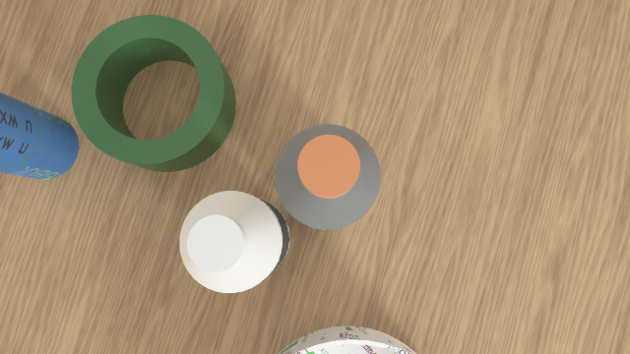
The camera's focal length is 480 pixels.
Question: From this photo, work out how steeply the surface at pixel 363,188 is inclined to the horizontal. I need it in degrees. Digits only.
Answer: 61

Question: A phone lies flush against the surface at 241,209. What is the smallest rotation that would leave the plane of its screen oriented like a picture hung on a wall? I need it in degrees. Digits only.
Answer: 34

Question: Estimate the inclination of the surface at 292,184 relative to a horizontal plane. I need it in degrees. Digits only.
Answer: 60

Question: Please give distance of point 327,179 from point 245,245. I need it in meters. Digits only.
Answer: 0.063

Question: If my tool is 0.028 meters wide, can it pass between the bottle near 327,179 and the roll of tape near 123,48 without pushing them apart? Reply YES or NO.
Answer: YES.

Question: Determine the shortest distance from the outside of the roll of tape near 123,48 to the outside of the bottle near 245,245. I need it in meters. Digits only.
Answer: 0.043

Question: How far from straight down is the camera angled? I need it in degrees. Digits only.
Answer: 6

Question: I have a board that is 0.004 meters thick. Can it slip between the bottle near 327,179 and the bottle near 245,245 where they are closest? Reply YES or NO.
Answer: YES.

